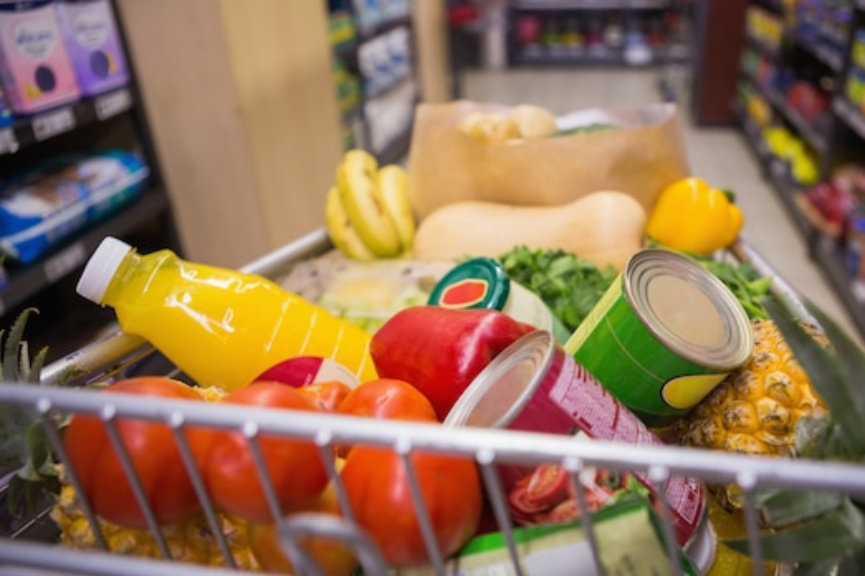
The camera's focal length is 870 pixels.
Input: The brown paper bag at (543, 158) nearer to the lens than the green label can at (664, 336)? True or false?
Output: False
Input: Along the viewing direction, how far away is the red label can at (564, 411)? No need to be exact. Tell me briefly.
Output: Close to 38 cm.
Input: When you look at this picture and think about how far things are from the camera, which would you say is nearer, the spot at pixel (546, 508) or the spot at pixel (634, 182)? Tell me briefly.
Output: It looks like the spot at pixel (546, 508) is nearer.
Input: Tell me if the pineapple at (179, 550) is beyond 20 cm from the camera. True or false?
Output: True
